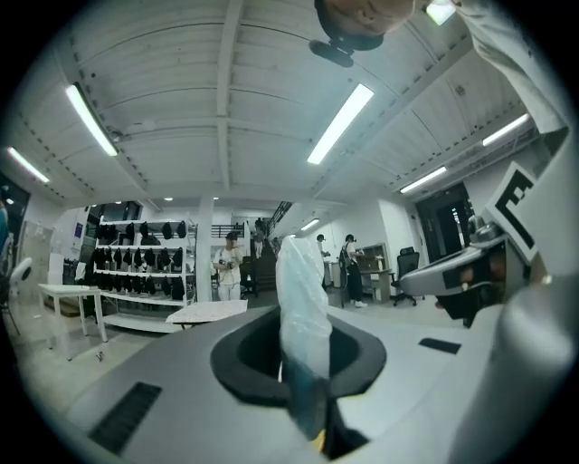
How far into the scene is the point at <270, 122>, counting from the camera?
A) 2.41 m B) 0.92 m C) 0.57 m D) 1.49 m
D
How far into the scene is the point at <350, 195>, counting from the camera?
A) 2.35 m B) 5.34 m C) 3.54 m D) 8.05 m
C
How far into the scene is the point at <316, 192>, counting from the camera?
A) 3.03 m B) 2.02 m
A
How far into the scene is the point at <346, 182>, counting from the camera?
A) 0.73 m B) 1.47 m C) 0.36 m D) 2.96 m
D
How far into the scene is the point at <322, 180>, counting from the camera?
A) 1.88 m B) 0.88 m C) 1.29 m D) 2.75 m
D
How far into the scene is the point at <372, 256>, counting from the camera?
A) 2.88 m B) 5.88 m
A
